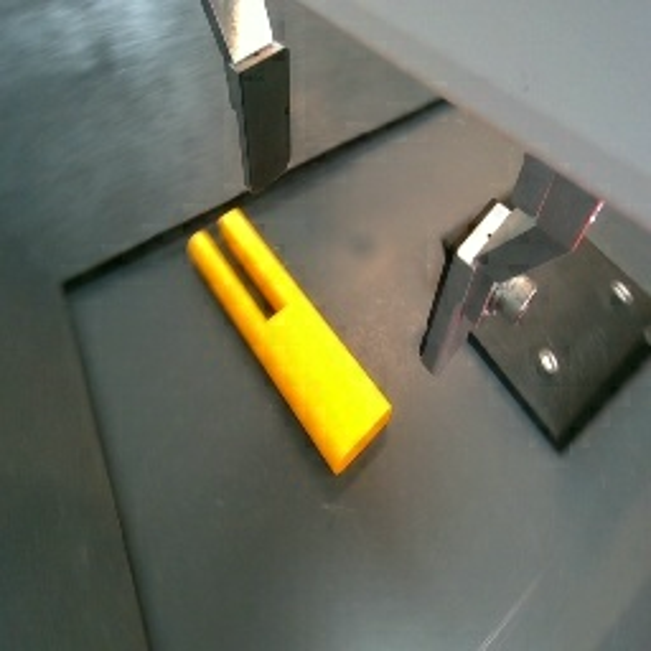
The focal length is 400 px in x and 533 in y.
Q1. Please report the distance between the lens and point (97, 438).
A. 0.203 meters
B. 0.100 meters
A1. A.

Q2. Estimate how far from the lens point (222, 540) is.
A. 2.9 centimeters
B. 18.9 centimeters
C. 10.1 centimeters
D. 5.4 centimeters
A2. B.

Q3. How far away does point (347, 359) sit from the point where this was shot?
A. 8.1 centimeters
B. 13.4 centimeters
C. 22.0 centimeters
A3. C.

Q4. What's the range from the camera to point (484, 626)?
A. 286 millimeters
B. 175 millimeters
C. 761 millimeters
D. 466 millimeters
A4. B.

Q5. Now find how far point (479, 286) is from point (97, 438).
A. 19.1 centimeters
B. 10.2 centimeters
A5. A.

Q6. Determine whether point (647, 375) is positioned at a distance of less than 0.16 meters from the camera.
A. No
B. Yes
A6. A.

